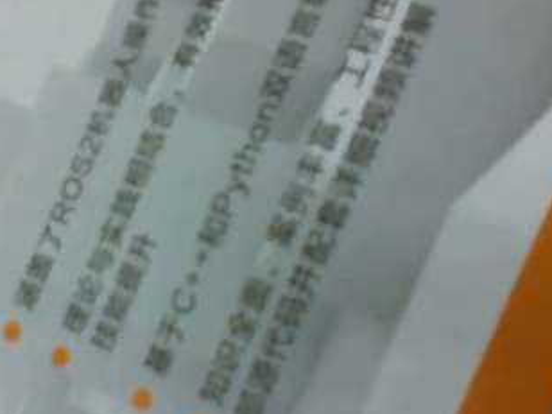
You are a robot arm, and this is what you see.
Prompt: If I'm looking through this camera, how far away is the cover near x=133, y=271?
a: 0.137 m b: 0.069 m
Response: a

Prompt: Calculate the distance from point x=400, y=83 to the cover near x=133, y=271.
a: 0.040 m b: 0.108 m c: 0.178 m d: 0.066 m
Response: a

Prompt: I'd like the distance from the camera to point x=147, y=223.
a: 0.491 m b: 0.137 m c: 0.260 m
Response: b

